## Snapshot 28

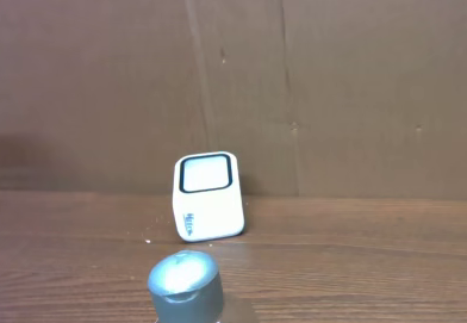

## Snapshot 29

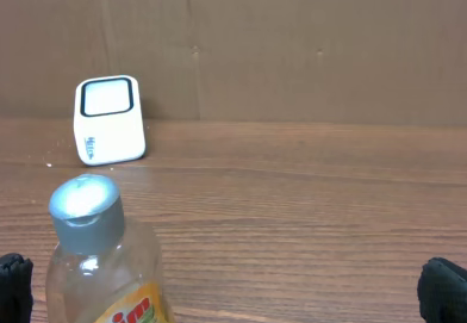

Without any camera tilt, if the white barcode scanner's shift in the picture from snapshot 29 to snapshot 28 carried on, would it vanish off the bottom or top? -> bottom
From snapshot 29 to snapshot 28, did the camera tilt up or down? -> up
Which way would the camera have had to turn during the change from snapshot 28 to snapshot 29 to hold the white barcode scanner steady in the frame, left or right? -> left
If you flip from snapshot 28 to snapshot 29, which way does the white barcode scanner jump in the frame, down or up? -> up
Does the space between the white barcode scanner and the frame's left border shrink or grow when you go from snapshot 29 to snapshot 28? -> grow
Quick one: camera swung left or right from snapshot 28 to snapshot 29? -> right
